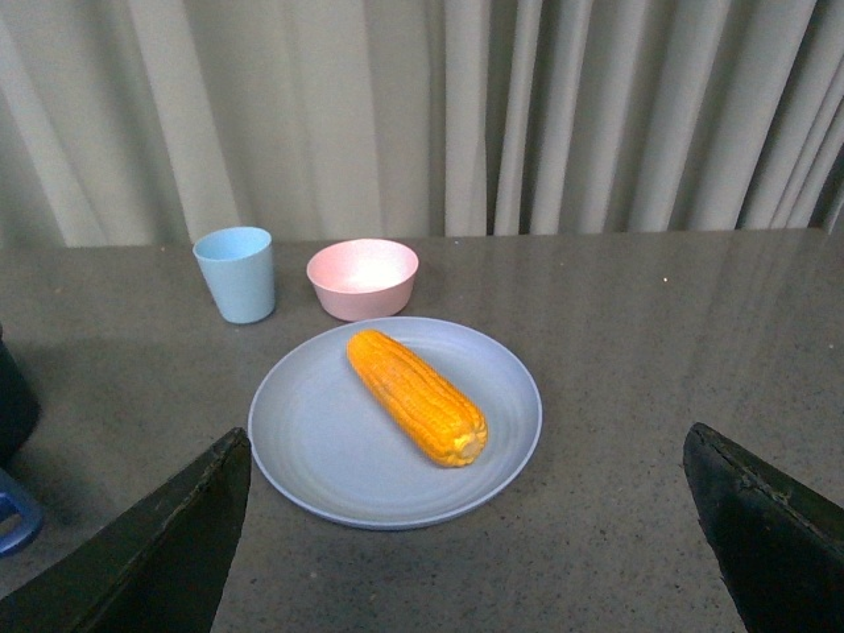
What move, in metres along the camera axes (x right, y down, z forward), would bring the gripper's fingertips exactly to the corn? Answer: (-0.005, 0.037, 0.280)
